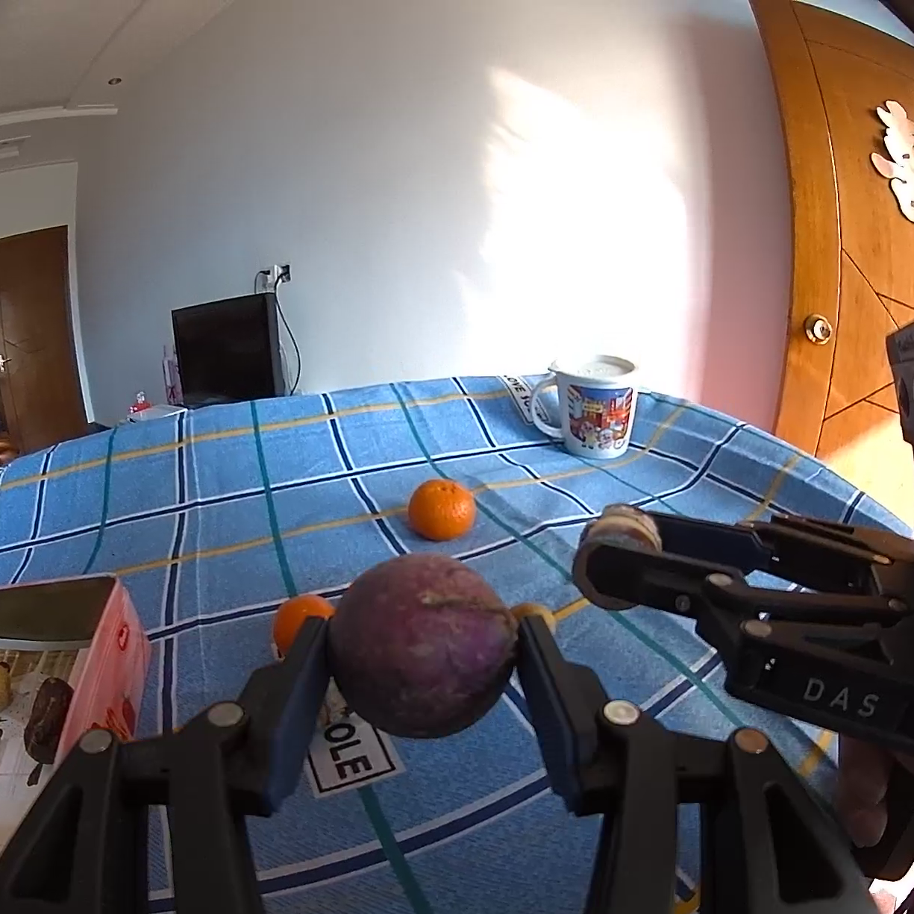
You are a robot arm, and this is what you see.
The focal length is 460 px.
**What's farther from the viewpoint: the cloth or the purple fruit?**
cloth

**What's the actual width across the purple fruit, in inches?**
1.8

